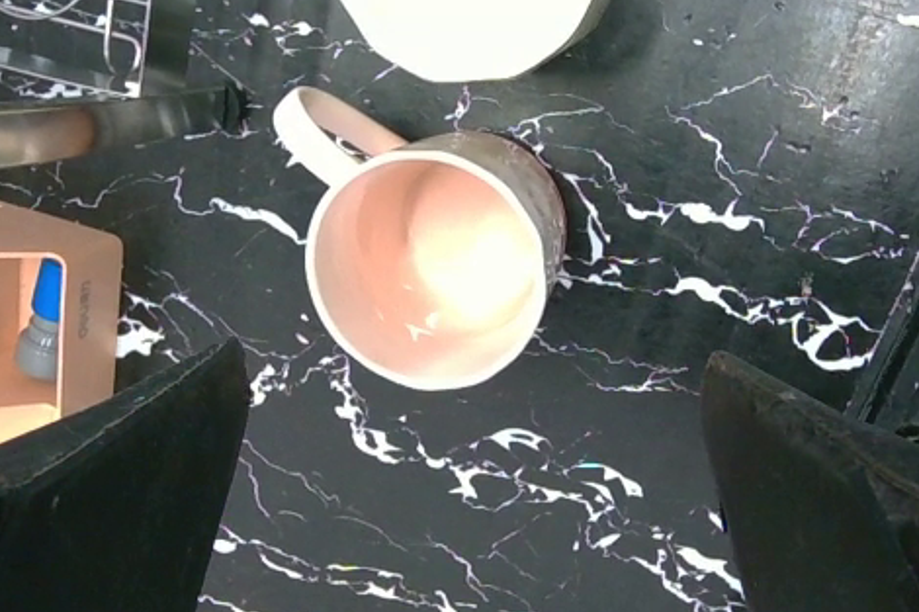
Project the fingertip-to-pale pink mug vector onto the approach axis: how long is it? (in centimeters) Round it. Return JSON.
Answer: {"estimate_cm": 16}
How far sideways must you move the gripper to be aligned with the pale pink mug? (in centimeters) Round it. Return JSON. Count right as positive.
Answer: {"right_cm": -2}
